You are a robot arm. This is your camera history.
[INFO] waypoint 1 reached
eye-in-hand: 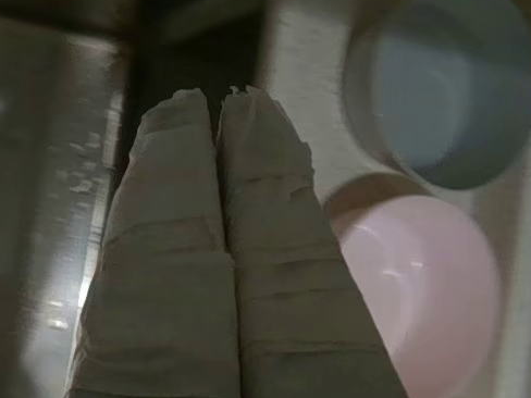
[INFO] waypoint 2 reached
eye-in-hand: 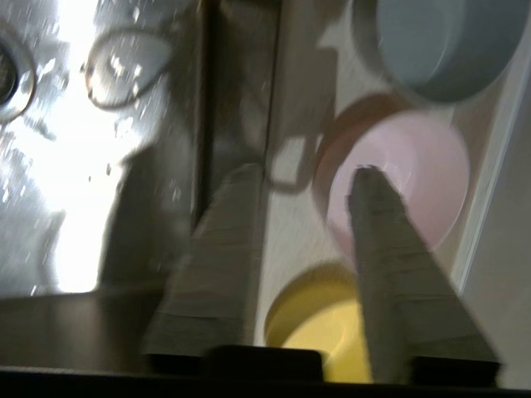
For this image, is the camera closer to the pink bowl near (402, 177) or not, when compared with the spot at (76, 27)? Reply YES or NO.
YES
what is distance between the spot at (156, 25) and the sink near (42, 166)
20.6 cm
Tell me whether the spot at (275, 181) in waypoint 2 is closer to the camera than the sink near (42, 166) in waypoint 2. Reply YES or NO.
YES
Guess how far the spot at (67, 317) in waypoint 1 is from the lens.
56.5 cm
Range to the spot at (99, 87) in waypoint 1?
57.1 cm
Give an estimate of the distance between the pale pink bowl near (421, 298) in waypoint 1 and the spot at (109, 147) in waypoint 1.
27.2 cm
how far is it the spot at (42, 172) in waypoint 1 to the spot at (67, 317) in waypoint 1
12.1 cm
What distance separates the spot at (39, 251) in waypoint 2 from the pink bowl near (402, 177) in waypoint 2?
42.1 cm
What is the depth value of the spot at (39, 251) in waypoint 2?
43.2 cm
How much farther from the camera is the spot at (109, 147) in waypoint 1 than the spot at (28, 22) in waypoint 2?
20.9 cm
